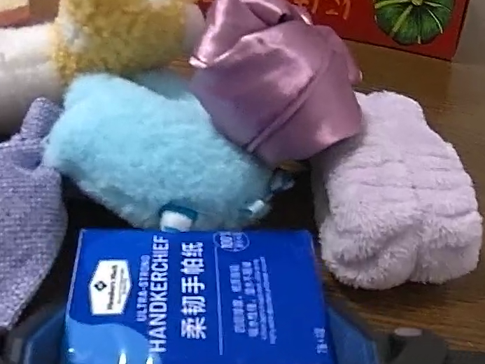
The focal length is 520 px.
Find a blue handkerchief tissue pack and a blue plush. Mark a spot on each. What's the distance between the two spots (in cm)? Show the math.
Blue handkerchief tissue pack: at (197, 304), depth ≈ 12.9 cm
Blue plush: at (148, 160), depth ≈ 17.2 cm
Difference across the image ≈ 4.1 cm
Depth difference = 17.2 − 12.9 = 4.3 cm
Distance = √(difference across the image² + depth difference²) = √(4.1² + 4.3²) = 5.9 cm
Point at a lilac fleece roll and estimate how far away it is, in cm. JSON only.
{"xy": [400, 195], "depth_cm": 16.1}
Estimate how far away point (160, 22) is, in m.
0.20
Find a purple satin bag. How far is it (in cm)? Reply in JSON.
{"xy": [278, 83], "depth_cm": 16.3}
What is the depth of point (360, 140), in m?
0.18
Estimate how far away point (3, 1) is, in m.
0.24
